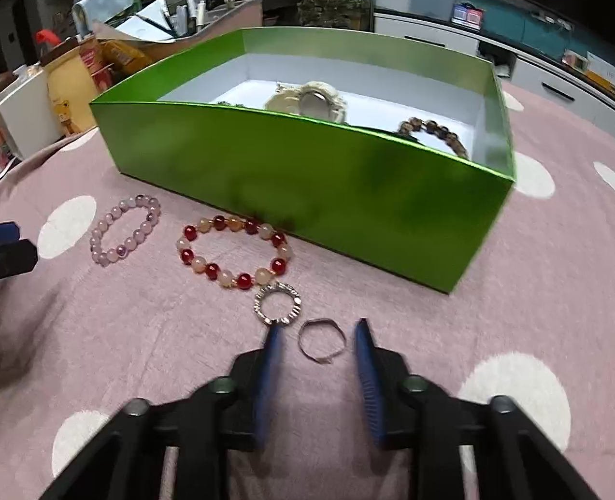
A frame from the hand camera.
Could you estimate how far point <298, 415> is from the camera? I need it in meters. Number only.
0.107
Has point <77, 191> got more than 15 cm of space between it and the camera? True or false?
True.
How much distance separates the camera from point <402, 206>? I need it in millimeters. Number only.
111
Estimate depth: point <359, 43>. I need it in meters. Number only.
0.233
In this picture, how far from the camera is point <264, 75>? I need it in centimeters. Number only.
30.8
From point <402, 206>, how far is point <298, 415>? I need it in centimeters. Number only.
9.3
